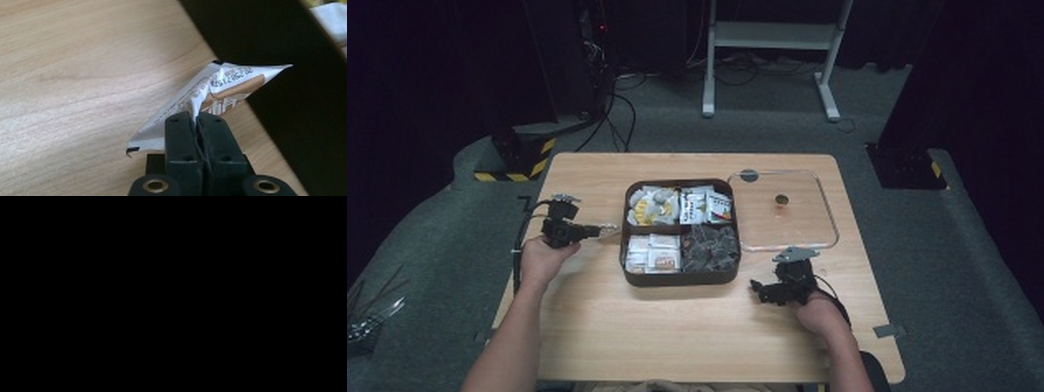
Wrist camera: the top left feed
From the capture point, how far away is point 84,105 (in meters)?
0.142

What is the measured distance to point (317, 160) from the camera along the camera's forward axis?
138mm

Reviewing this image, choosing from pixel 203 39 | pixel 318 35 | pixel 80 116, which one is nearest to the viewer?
pixel 318 35

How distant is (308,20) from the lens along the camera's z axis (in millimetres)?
117

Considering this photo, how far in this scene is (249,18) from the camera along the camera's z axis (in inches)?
5.57

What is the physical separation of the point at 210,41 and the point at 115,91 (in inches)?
2.39

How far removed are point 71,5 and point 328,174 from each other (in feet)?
0.494

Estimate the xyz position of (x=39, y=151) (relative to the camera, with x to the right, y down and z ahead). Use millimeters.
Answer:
(-58, 23, 128)

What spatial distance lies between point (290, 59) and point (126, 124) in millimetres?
78

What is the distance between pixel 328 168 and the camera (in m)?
0.134

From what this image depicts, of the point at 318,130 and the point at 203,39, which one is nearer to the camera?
the point at 318,130

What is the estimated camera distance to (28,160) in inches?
4.94

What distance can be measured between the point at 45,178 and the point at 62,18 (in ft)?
0.268

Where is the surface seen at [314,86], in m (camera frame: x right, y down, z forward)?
(0.057, -0.005, 0.126)

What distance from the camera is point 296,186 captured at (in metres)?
0.151

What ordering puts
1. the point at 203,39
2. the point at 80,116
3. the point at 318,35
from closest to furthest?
1. the point at 318,35
2. the point at 80,116
3. the point at 203,39

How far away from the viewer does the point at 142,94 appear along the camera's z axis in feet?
0.499

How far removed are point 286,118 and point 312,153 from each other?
20mm

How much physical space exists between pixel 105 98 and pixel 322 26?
0.096m

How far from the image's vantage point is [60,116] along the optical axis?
137mm

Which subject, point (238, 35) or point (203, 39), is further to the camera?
point (203, 39)

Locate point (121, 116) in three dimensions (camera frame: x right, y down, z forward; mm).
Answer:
(-25, 9, 144)
